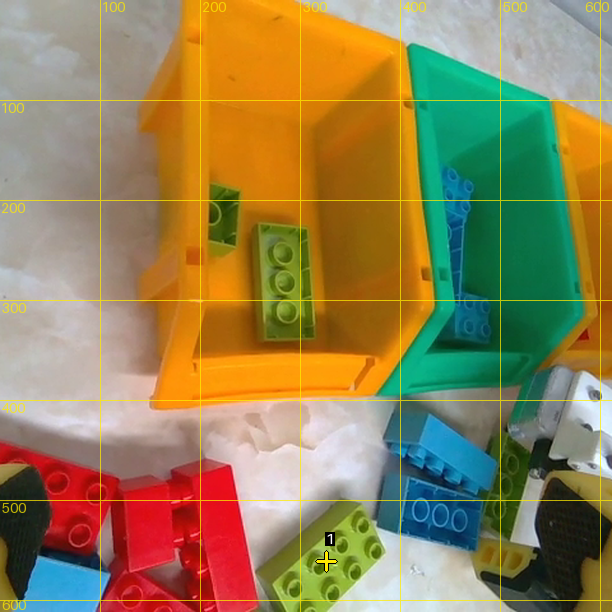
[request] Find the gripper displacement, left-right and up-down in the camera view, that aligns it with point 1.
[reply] Right: 1.9 centimetres; down: 15.1 centimetres.
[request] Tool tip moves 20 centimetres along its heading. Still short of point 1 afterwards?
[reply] No.
